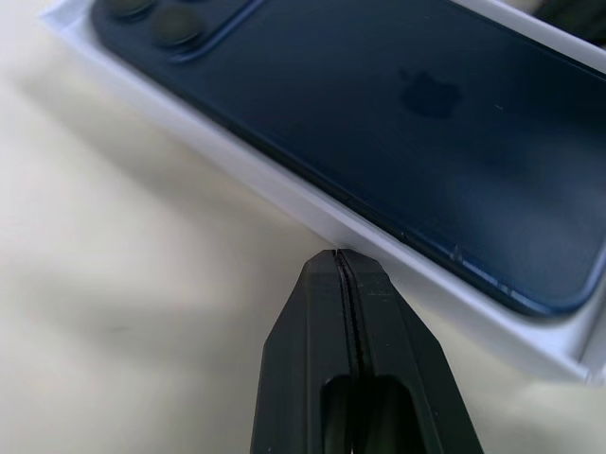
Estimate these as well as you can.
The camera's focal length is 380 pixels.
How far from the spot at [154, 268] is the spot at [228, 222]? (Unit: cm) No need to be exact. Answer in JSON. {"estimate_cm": 2}
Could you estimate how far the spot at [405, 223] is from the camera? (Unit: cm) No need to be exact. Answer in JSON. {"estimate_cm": 8}
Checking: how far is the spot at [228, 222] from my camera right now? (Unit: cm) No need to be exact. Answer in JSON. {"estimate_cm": 10}
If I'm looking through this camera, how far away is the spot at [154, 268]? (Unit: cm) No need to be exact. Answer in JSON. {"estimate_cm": 10}
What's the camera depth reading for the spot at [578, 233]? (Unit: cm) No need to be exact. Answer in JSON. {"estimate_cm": 8}
